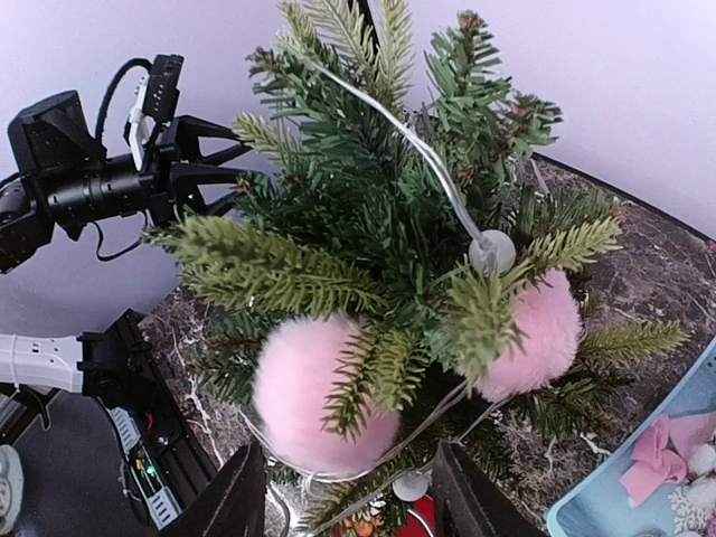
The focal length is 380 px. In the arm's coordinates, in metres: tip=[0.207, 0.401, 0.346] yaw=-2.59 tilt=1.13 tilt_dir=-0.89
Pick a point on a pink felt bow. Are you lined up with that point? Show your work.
Pink felt bow: pixel (657, 467)
Spot straight below the gripper: (430, 507)
Offset right in the image ~ 0.250 m
Offset up in the image ~ -0.009 m (as if seen from straight overhead; perspective puts the point's pixel above the landing spot)
Image right, in the arm's axes = (cos(yaw), sin(yaw)) = (cos(-2.59), sin(-2.59)) = (-0.852, -0.524)
Image up, in the arm's axes = (-sin(yaw), cos(yaw)) = (0.524, -0.852)
Move = offset right * image right + offset up * image up = 0.250 * (-0.852, -0.524) + (-0.009) * (0.524, -0.852) = (-0.218, -0.123) m
New position = tip + move = (0.207, 0.401) + (-0.218, -0.123) = (-0.011, 0.278) m
Length of the move = sqrt((-0.218)**2 + (-0.123)**2) = 0.250 m
Lined up (within 0.02 m)? 0.250 >= 0.02, so no
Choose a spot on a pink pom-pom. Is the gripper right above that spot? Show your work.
Pink pom-pom: pixel (548, 319)
Spot straight below the gripper: (430, 507)
Offset right in the image ~ 0.070 m
Offset up in the image ~ 0.046 m
Image right, in the arm's axes = (cos(yaw), sin(yaw)) = (cos(-2.59), sin(-2.59)) = (-0.852, -0.524)
Image up, in the arm's axes = (-sin(yaw), cos(yaw)) = (0.524, -0.852)
Move = offset right * image right + offset up * image up = 0.070 * (-0.852, -0.524) + 0.046 * (0.524, -0.852) = (-0.036, -0.076) m
New position = tip + move = (0.207, 0.401) + (-0.036, -0.076) = (0.171, 0.325) m
Length of the move = sqrt((-0.036)**2 + (-0.076)**2) = 0.084 m
Lined up (within 0.02 m)? 0.084 >= 0.02, so no
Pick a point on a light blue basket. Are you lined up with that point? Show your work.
Light blue basket: pixel (595, 509)
Spot straight below the gripper: (430, 507)
Offset right in the image ~ 0.176 m
Offset up in the image ~ -0.034 m
Image right, in the arm's axes = (cos(yaw), sin(yaw)) = (cos(-2.59), sin(-2.59)) = (-0.852, -0.524)
Image up, in the arm's axes = (-sin(yaw), cos(yaw)) = (0.524, -0.852)
Move = offset right * image right + offset up * image up = 0.176 * (-0.852, -0.524) + (-0.034) * (0.524, -0.852) = (-0.168, -0.063) m
New position = tip + move = (0.207, 0.401) + (-0.168, -0.063) = (0.039, 0.338) m
Length of the move = sqrt((-0.168)**2 + (-0.063)**2) = 0.179 m
Lined up (within 0.02 m)? 0.179 >= 0.02, so no
